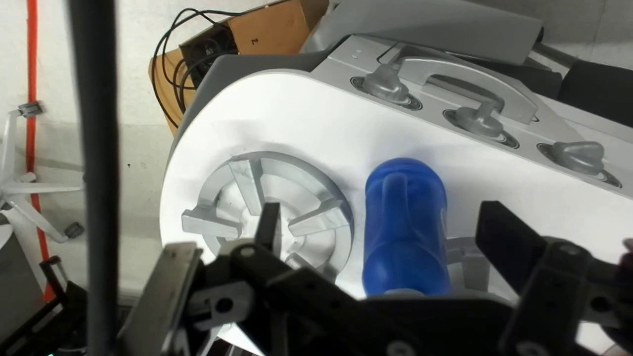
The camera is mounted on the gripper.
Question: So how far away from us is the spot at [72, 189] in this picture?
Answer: Its depth is about 1.57m.

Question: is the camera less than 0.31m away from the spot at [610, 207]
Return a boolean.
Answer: true

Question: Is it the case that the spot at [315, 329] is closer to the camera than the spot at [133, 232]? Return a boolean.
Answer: true

